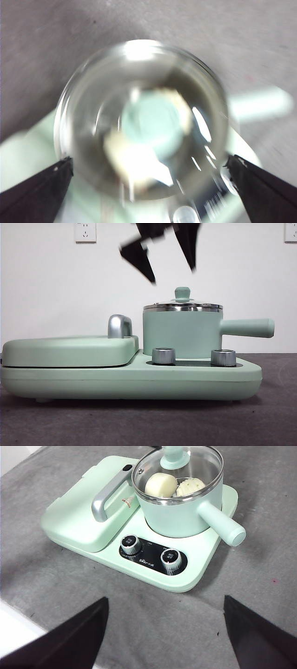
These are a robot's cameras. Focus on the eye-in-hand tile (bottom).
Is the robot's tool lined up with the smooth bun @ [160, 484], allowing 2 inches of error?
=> Yes.
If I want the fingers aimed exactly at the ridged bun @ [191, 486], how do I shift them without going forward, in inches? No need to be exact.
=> Right 2 inches, up 1 inch.
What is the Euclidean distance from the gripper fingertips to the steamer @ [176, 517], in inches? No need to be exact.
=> 10 inches.
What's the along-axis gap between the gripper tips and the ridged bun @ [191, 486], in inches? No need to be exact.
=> 12 inches.
